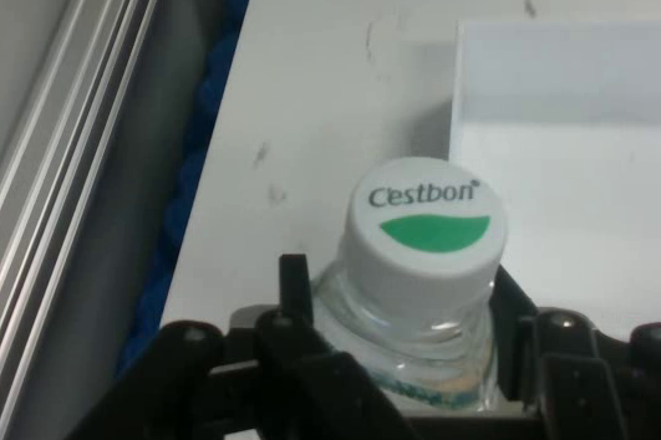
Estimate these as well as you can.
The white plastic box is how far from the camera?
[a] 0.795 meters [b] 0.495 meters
b

